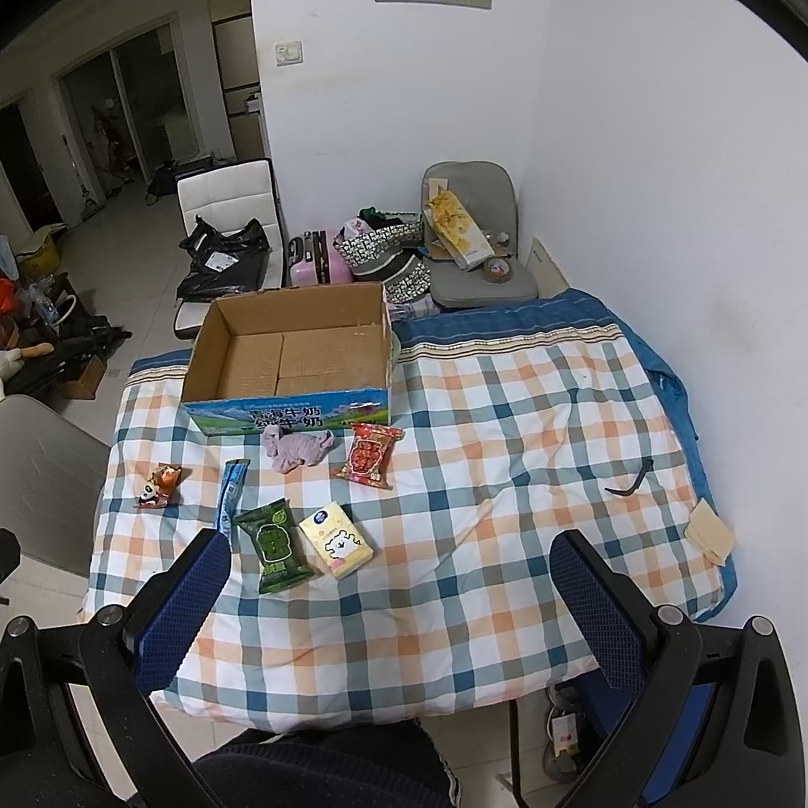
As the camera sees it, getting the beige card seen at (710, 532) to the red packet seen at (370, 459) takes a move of 62.3cm to the left, 14.7cm up and 8.5cm forward.
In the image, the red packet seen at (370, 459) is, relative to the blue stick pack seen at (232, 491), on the right.
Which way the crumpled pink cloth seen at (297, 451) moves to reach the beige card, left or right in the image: right.
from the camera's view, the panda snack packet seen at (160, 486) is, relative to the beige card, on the left.
